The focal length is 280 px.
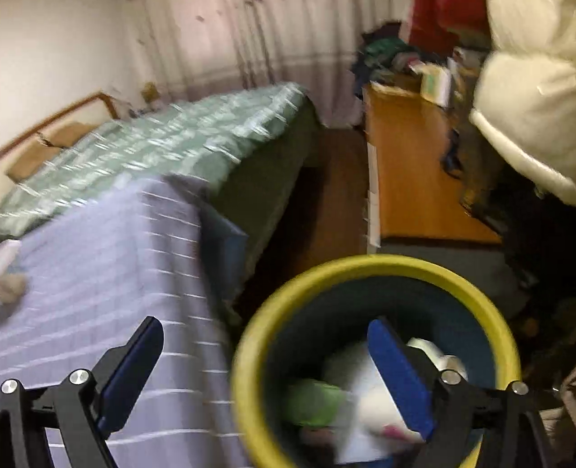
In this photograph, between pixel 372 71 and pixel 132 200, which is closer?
pixel 132 200

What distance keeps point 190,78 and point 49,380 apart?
3.29 m

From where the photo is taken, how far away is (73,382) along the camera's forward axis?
5.5 cm

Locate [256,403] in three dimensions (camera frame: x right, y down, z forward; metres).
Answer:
(-0.021, 0.125, 0.176)

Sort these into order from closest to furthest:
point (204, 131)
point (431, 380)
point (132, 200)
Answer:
point (431, 380)
point (132, 200)
point (204, 131)

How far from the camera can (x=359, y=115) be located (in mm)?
2559

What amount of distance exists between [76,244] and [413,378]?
37.7 cm

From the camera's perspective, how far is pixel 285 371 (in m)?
0.25

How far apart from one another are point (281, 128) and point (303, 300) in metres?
1.16

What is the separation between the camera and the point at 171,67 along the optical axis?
8.524ft

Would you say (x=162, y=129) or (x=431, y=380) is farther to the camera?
(x=162, y=129)

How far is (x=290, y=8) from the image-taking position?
202.6cm

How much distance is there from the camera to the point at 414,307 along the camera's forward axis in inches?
10.70

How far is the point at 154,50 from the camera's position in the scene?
2.46m

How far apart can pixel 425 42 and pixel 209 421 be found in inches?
22.70

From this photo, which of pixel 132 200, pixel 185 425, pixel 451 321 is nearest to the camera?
pixel 185 425

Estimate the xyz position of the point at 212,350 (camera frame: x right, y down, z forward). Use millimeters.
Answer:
(-62, 97, 210)

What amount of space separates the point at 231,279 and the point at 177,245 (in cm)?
27.5

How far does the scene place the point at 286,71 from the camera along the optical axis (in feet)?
8.06

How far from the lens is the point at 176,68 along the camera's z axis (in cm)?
259.5

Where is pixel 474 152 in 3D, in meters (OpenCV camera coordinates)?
(0.376, -0.166, 0.446)

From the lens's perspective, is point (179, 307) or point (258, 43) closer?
point (179, 307)

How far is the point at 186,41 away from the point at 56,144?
1785 mm
